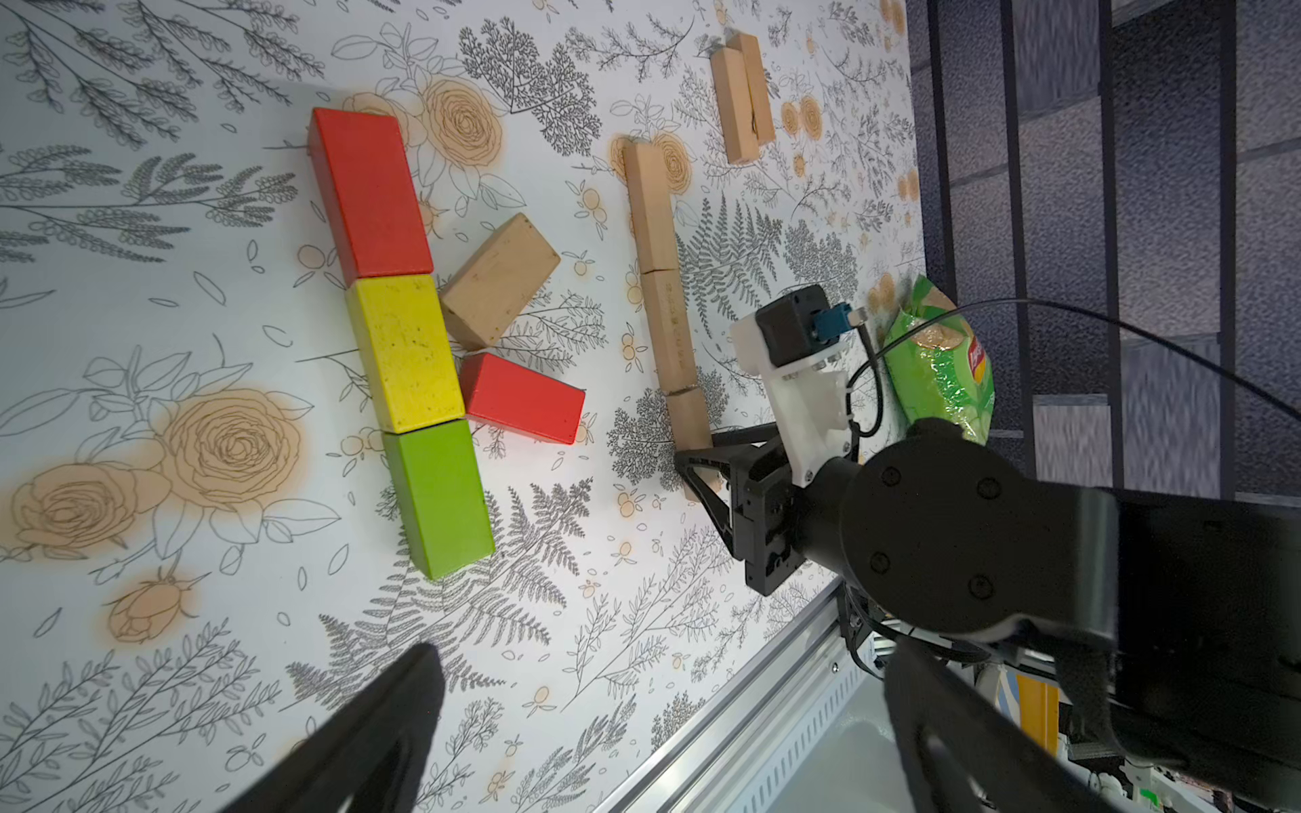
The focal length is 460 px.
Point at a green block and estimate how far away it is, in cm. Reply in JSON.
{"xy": [431, 455], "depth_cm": 19.4}
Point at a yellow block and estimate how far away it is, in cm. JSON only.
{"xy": [395, 311], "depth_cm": 18.6}
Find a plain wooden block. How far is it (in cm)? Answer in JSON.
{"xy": [512, 263], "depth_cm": 21.9}
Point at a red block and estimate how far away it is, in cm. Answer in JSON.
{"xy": [354, 142], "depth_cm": 17.8}
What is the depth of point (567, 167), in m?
0.27
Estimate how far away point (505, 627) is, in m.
0.25
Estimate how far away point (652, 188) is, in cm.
29.6
